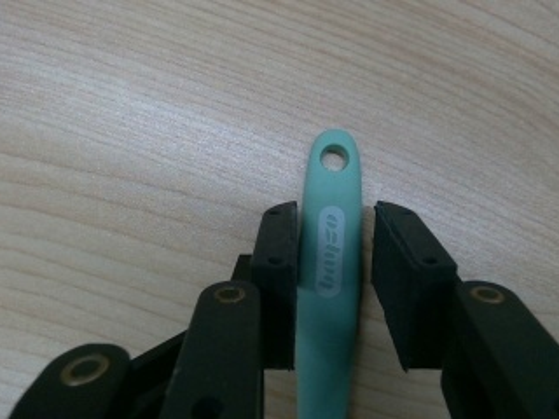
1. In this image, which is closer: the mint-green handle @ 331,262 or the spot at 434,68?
mint-green handle @ 331,262
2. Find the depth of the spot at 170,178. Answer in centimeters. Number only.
11.6
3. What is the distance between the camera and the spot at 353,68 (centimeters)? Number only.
11.4
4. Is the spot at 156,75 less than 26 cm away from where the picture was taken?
Yep
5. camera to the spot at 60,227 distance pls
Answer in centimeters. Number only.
11.8
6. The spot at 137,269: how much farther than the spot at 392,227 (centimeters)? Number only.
3.3
